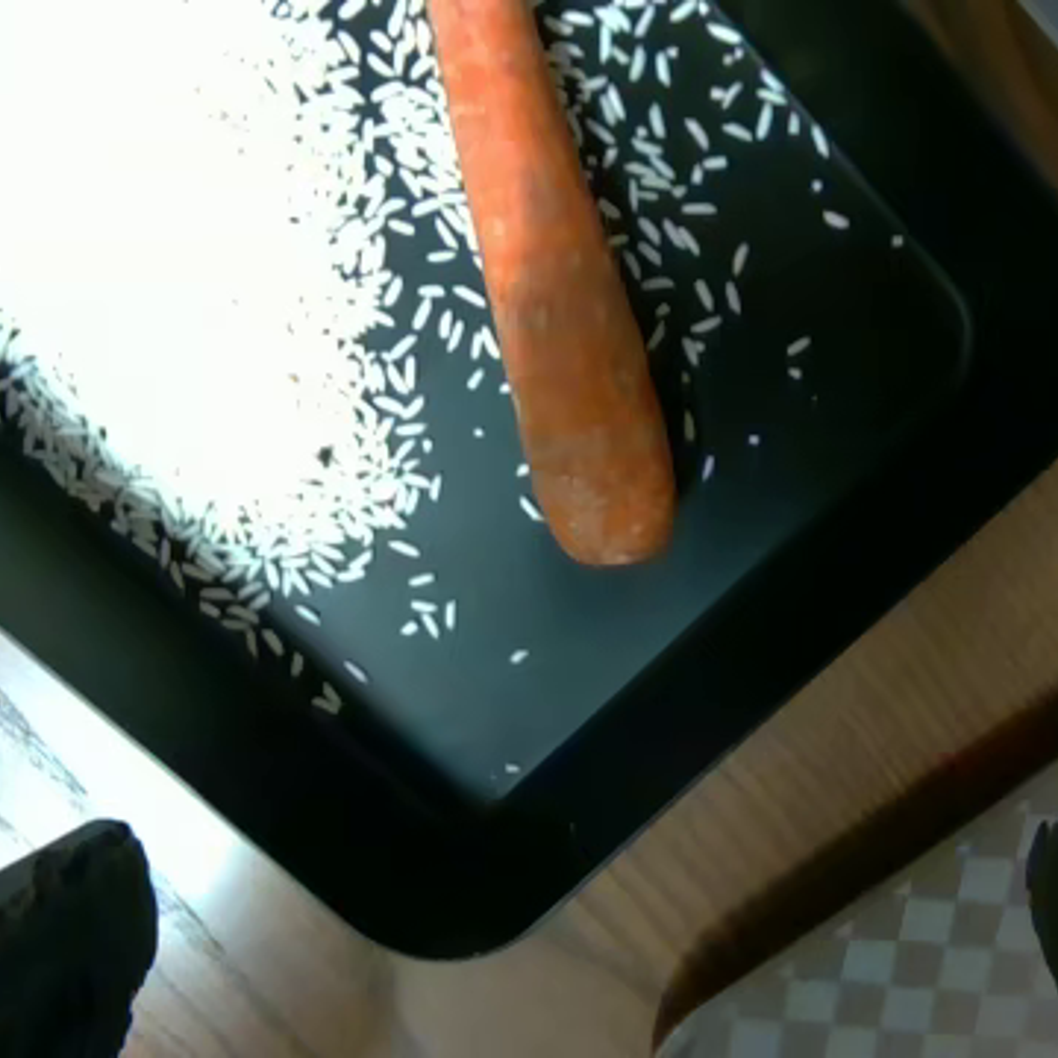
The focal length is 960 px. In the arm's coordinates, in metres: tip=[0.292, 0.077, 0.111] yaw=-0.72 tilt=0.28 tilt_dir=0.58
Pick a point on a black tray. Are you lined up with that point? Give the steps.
Black tray: pixel (439, 865)
Going straight down, the gripper lands at: (541, 583)
Gap right in the image ≈ -0.023 m
Gap up in the image ≈ -0.064 m
Image right, in the arm's axes = (cos(yaw), sin(yaw)) = (cos(-0.72), sin(-0.72)) = (0.752, -0.659)
Image up, in the arm's axes = (-sin(yaw), cos(yaw)) = (0.659, 0.752)
Move = gap right * image right + gap up * image up = -0.023 * (0.752, -0.659) + (-0.064) * (0.659, 0.752) = (-0.059, -0.033) m
Target = tip + move = (0.292, 0.077) + (-0.059, -0.033) = (0.233, 0.044) m
Distance to move = sqrt((-0.059)^2 + (-0.033)^2) = 0.068 m
Lined up (within 0.02 m)? 0.068 >= 0.02, so no
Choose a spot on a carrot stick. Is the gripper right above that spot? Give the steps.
Carrot stick: pixel (568, 336)
Going straight down, the gripper lands at: (541, 583)
Gap right in the image ≈ 0.004 m
Gap up in the image ≈ 0.053 m
Image right, in the arm's axes = (cos(yaw), sin(yaw)) = (cos(-0.72), sin(-0.72)) = (0.752, -0.659)
Image up, in the arm's axes = (-sin(yaw), cos(yaw)) = (0.659, 0.752)
Move = gap right * image right + gap up * image up = 0.004 * (0.752, -0.659) + 0.053 * (0.659, 0.752) = (0.038, 0.037) m
Target = tip + move = (0.292, 0.077) + (0.038, 0.037) = (0.330, 0.114) m
Distance to move = sqrt(0.038^2 + 0.037^2) = 0.053 m
Lined up (within 0.02 m)? 0.053 >= 0.02, so no
